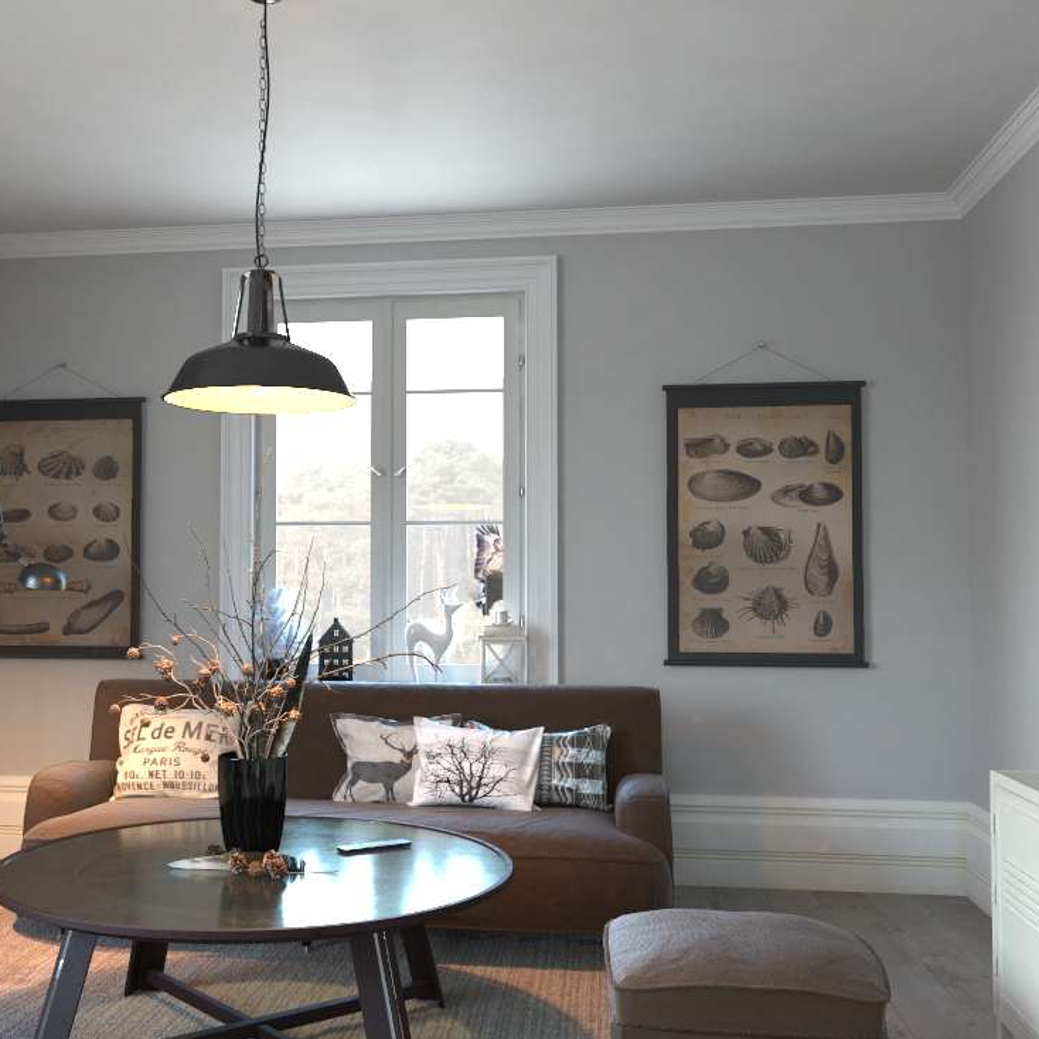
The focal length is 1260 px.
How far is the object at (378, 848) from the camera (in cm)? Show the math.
Opposite edges: (336, 851), (410, 841)
Physical size ≈ 20.1 cm
Apparent size = √((410 − 336)² + (851 − 841)²) = 75 px
Distance from the camera = focal length × physical size ÷ apparent size = 1260 × 20.1 ÷ 75 = 337.7 cm
